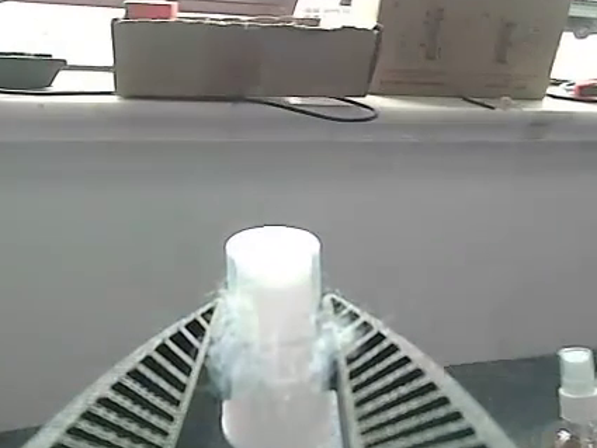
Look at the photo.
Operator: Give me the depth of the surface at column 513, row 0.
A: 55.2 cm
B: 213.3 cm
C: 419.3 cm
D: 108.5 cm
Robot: A
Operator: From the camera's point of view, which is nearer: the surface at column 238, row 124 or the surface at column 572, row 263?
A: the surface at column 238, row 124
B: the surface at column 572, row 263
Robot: A
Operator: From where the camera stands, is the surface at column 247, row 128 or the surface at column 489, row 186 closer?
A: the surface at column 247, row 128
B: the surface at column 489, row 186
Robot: A
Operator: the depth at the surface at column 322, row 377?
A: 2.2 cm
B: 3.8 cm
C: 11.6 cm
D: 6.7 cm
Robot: C
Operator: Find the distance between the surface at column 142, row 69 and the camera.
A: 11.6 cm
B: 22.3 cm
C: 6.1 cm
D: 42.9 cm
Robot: D
